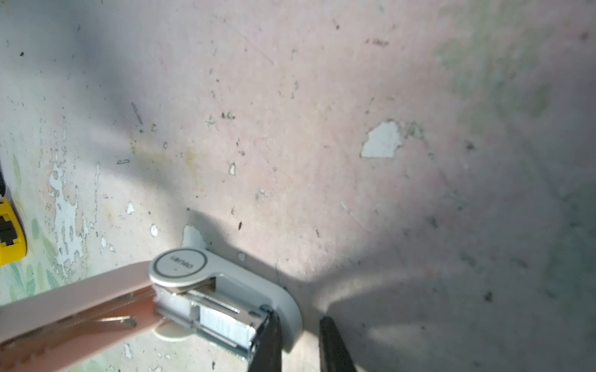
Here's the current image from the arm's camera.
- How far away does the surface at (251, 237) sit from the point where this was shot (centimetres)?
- 10.7 cm
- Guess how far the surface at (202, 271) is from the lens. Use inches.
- 4.2 in
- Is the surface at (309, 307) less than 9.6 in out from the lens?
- yes
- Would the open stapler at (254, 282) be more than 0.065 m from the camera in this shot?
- yes
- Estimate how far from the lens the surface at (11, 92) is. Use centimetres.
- 20.9 cm
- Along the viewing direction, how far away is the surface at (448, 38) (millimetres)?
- 64 mm
